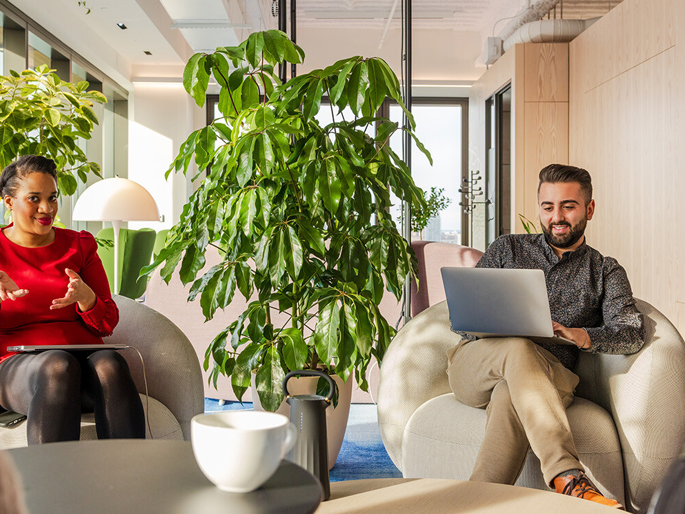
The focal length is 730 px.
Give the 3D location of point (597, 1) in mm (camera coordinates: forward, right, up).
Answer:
(7706, 2662, 2675)

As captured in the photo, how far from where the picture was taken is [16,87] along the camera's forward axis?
10.7 feet

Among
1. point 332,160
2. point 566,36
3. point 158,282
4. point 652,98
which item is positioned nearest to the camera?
point 332,160

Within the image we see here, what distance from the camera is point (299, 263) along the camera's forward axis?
2.17m

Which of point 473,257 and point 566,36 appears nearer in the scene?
point 473,257

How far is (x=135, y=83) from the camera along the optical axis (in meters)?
8.52

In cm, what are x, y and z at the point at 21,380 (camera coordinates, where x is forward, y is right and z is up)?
(185, -83, -32)

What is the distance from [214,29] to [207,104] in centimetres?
262

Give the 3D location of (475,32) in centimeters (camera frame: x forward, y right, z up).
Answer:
(907, 164, 279)

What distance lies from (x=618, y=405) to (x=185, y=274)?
134 cm

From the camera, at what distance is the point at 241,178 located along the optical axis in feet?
7.13

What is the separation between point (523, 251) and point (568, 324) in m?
0.29

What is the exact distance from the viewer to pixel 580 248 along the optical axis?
2.36m

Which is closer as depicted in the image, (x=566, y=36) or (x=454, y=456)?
(x=454, y=456)

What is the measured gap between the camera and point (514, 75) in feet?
23.3

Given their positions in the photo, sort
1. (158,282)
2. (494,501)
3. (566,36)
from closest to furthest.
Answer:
(494,501)
(158,282)
(566,36)

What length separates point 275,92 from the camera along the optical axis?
2.36 m

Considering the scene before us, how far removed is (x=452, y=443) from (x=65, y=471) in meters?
1.18

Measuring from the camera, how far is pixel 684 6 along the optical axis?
4.83m

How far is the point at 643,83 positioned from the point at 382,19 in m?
3.95

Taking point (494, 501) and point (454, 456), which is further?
point (454, 456)

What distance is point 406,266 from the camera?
94.0 inches

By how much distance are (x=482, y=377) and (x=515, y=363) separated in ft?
0.32
